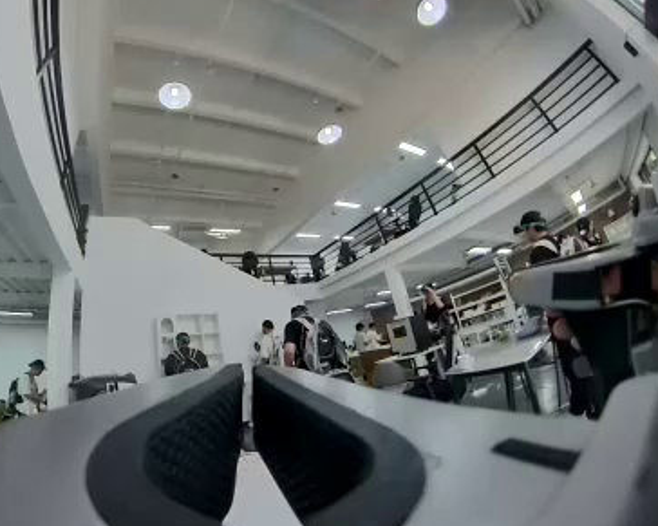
[request] The surface at (x=432, y=58) is how far from the camera in m?
[reply] 5.30 m
[request] The surface at (x=414, y=15) is how far from the camera in m?
[reply] 4.28 m
[request] The surface at (x=306, y=174) is how far from the camera in m?
[reply] 8.79 m
[request] The surface at (x=418, y=73) is how far from the camera in m?
[reply] 5.63 m
